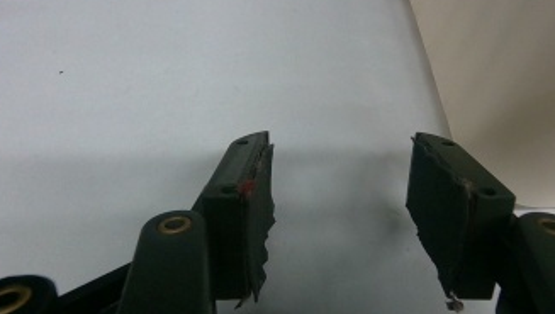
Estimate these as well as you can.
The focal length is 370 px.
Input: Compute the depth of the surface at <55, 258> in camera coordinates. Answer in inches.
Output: 4.2
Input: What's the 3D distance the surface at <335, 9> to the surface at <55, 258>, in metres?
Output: 0.142
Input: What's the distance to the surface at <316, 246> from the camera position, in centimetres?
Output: 11.1
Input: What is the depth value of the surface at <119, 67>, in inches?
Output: 5.7
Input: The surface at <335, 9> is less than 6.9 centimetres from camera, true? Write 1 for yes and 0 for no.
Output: 0
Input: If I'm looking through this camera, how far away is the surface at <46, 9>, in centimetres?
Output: 15.9
